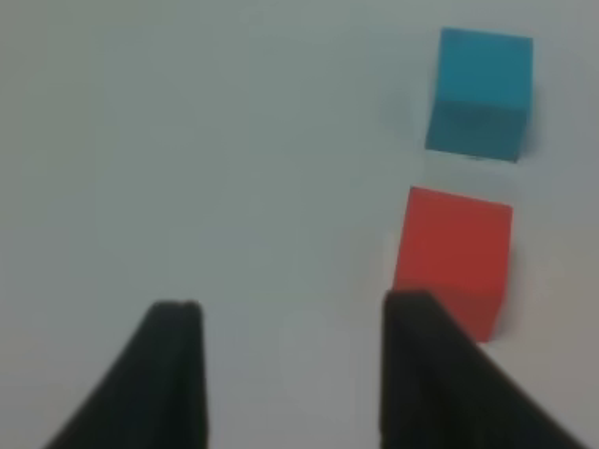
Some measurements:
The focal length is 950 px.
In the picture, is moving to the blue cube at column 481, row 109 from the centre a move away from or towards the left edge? away from
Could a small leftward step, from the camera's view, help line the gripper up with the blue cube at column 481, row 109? no
